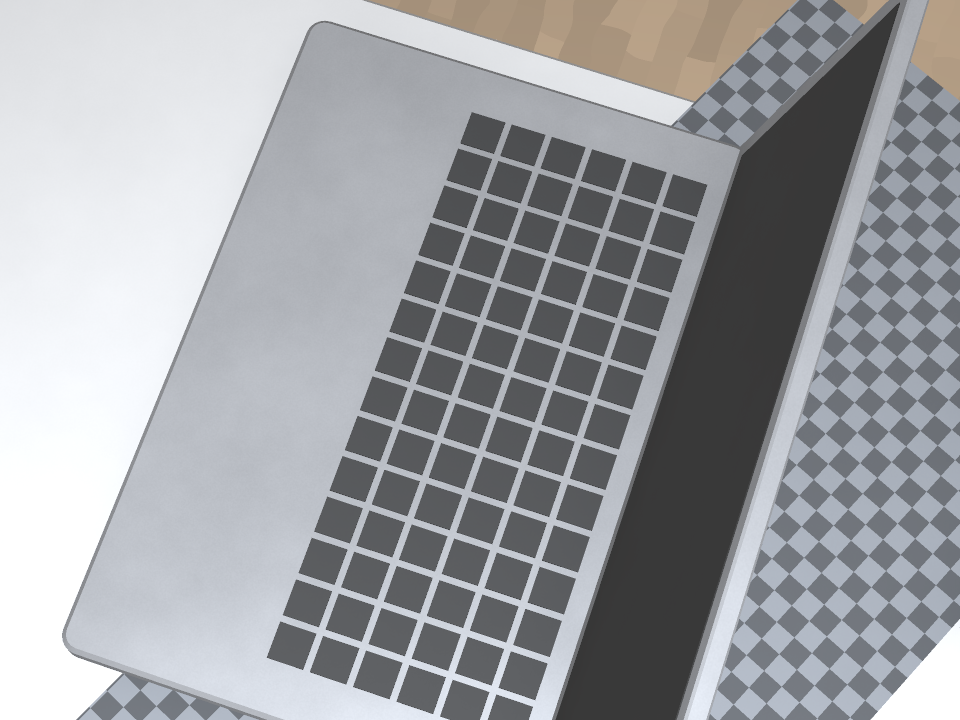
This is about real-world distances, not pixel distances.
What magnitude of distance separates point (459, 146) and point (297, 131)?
73 millimetres

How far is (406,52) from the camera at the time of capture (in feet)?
3.341

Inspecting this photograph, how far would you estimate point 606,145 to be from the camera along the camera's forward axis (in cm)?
100.3

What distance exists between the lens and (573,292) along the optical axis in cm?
97.9

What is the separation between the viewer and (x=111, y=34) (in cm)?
103.7

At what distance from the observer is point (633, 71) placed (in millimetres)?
1765

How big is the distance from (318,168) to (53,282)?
5.07 inches

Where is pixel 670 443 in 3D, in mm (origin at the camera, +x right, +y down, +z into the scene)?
(77, 34, 905)

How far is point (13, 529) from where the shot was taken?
95.9 centimetres

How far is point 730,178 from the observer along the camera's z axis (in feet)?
3.273

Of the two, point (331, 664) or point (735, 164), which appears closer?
point (331, 664)

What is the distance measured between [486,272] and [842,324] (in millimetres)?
159

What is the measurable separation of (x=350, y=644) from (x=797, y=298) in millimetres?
252

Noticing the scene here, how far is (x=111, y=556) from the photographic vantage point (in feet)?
3.086

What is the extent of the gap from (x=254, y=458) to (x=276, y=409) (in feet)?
0.078

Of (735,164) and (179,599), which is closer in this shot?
(179,599)

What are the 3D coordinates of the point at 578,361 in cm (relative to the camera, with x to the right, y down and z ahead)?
(4.3, 0.1, 96.8)

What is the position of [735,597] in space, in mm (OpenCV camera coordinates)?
(86, 80, 748)

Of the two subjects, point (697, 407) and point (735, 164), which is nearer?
point (697, 407)

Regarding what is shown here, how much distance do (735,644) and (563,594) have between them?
76 millimetres

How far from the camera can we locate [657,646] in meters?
0.801
